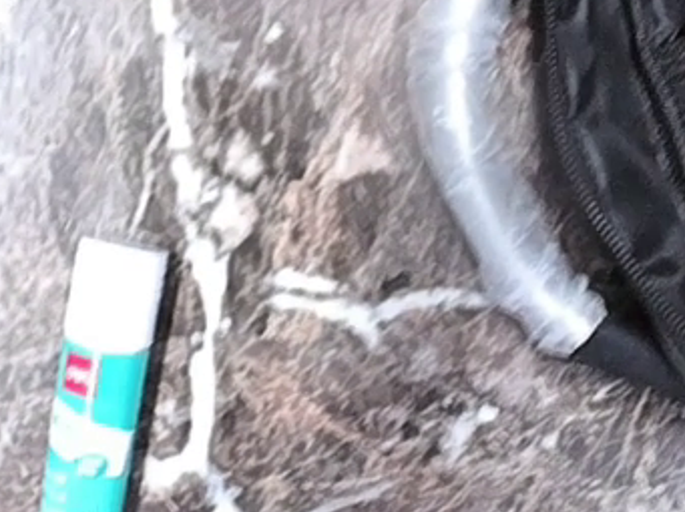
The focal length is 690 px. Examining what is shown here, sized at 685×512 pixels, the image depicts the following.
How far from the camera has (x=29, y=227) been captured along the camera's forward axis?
14.7cm

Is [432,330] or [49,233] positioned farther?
[432,330]

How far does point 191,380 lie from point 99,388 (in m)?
0.028

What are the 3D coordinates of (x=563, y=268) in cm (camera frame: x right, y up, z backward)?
(5.6, -0.3, -16.8)

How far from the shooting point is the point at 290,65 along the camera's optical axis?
160 mm

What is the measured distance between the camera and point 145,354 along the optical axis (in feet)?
0.475

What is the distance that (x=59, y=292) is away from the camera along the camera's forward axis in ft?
0.492

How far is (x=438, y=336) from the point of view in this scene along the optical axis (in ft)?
0.583

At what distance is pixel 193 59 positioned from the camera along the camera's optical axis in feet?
0.503

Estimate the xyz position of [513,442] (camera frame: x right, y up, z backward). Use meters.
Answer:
(0.049, -0.053, -0.188)

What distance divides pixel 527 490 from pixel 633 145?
103 millimetres

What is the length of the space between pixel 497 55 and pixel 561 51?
19 mm

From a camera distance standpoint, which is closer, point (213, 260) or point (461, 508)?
point (213, 260)

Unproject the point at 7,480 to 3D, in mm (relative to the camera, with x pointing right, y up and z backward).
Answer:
(-82, -57, -150)

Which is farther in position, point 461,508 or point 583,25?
point 461,508

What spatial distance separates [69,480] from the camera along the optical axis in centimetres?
13.8

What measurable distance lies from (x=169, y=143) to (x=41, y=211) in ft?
0.112

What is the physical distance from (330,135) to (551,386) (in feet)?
0.312

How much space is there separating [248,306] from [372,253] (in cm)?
3.3

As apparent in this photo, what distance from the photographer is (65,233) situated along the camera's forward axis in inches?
5.87

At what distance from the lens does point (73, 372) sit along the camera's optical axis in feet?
0.447
